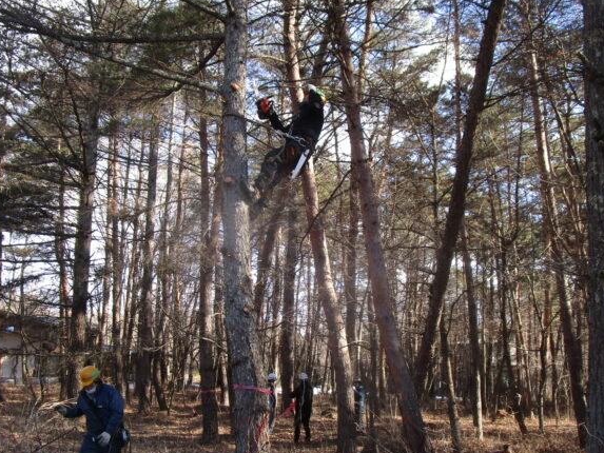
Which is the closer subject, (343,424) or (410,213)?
(343,424)

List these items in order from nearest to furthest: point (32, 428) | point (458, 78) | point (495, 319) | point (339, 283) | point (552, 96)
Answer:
point (32, 428) → point (552, 96) → point (458, 78) → point (339, 283) → point (495, 319)

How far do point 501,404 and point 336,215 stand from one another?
16.9m

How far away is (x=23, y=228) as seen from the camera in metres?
14.7

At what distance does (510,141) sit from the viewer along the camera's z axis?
555 inches

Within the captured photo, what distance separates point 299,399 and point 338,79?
24.3 feet

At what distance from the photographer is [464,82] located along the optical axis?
1250 centimetres

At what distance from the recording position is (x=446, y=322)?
1866 cm

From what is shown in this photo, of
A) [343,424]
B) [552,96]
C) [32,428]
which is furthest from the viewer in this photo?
[343,424]

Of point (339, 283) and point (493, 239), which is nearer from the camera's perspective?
point (493, 239)

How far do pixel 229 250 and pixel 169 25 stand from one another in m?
4.34

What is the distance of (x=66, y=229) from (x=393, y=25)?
1154 cm

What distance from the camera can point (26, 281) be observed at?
1588cm

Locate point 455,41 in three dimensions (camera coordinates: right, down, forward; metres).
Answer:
(2.77, -3.31, 9.41)

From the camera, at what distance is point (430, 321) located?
272 inches

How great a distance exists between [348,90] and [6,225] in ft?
38.5

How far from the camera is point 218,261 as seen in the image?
40.2 ft

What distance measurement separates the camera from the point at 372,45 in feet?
29.5

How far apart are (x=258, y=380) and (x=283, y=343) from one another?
11367mm

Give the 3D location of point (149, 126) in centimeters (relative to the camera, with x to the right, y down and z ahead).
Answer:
(-392, -253, 1308)

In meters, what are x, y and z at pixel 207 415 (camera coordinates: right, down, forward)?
(-2.15, 4.29, 11.12)

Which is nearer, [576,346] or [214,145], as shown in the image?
[576,346]

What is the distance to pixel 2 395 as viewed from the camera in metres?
18.4
